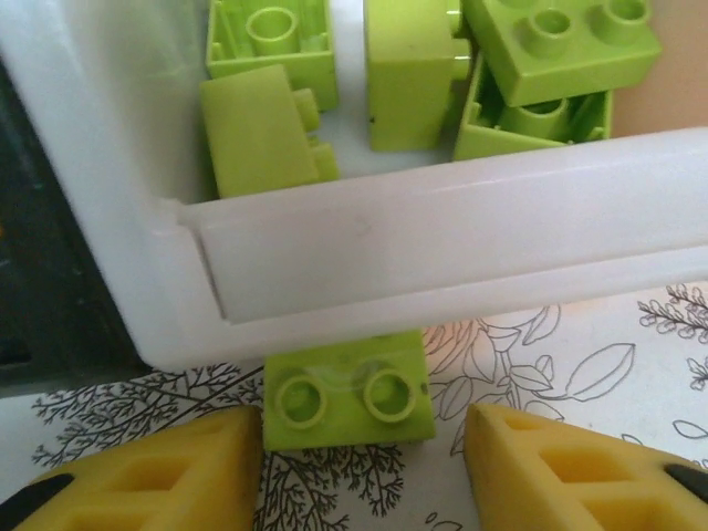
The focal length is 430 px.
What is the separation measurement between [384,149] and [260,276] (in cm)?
6.5

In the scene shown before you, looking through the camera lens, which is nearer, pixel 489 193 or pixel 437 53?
pixel 489 193

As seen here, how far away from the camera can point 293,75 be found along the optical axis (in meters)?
0.11

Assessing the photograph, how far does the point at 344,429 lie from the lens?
0.08 meters

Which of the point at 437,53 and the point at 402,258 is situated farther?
the point at 437,53

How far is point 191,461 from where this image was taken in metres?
0.07

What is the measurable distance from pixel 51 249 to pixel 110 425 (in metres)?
0.06

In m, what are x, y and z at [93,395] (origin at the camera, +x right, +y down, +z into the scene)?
(-0.063, 0.031, 0.102)

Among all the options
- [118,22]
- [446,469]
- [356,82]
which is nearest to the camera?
[118,22]

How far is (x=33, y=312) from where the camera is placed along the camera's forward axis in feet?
0.22

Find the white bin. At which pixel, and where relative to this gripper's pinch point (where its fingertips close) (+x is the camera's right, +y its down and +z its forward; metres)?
[443, 238], offset (0.012, -0.039, -0.022)

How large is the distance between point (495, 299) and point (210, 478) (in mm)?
54

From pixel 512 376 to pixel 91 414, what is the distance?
9.9cm

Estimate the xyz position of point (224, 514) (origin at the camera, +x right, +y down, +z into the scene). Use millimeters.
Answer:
(-22, 41, 70)

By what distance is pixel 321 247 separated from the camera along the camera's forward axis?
0.07 metres

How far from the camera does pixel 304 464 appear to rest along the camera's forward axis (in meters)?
0.09

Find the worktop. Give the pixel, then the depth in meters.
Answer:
[575, 354], 0.101 meters

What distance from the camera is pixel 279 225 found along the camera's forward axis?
6.8 cm

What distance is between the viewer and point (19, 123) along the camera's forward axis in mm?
54

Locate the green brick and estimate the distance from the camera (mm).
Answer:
(345, 389), 80 mm
